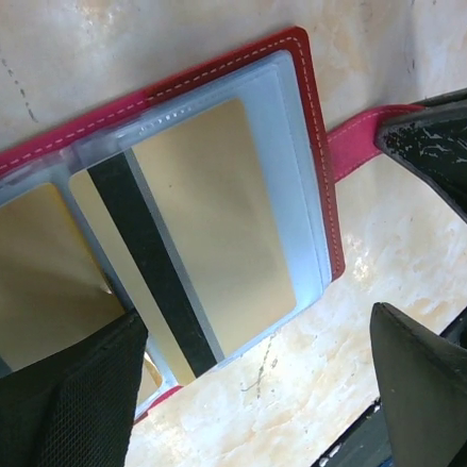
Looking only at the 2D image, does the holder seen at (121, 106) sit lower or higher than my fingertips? Higher.
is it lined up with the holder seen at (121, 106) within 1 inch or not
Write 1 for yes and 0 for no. 0
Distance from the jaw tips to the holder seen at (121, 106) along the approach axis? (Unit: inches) Roughly 1.1 inches.
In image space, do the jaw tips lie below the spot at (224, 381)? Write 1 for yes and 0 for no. 0.
